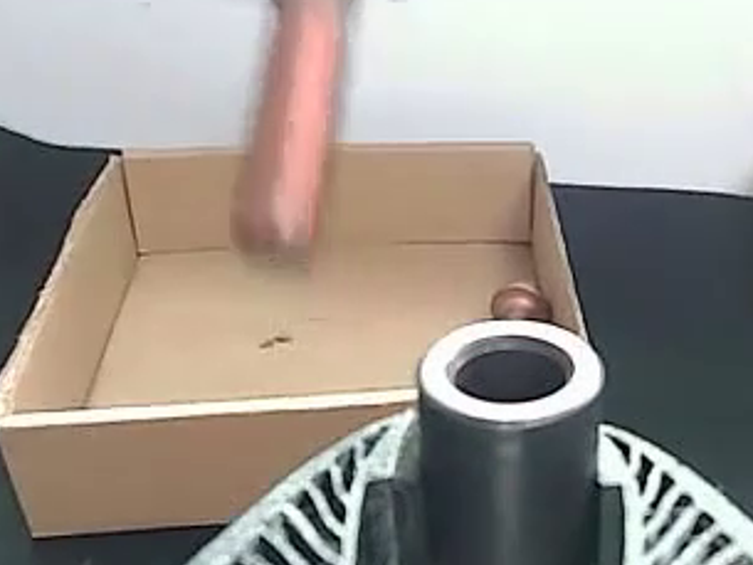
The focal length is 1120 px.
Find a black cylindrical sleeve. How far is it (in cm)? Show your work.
Location: (509, 551)
Edges: (414, 499), (599, 505)
Span in pixels = √((599 - 414)² + (505 - 499)²) = 185 px
True span ≈ 2.1 cm
Distance from the camera = focal length · true span / span in pixels = 1120 · 2.1 / 185 = 12.7 cm
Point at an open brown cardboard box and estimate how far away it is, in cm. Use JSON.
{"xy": [198, 452], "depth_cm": 30.1}
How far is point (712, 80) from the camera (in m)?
0.473
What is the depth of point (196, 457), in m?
0.302
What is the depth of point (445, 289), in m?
0.407
